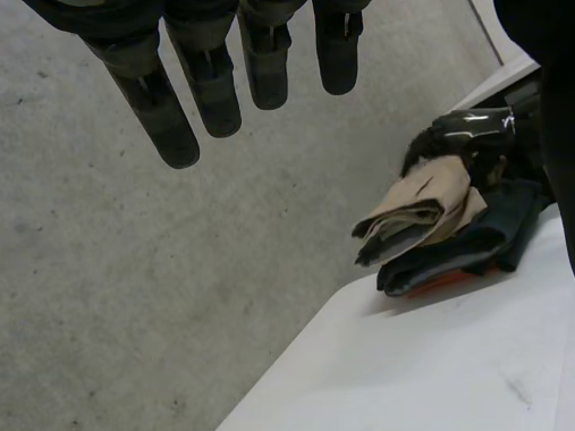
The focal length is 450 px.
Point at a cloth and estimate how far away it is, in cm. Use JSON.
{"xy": [431, 203], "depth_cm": 56.9}
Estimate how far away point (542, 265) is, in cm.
54.7
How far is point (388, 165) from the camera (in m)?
1.32
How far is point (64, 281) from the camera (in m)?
0.61
